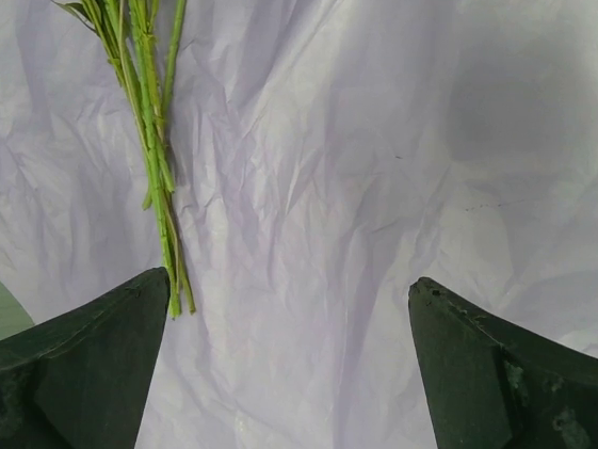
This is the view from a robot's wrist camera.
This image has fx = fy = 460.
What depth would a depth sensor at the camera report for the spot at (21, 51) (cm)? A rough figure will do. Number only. 38
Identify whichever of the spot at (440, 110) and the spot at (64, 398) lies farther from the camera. spot at (440, 110)
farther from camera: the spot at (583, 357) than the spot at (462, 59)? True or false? false
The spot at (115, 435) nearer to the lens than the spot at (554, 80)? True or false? true
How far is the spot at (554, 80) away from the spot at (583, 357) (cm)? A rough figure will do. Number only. 12
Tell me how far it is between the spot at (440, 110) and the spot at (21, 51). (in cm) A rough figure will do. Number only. 36
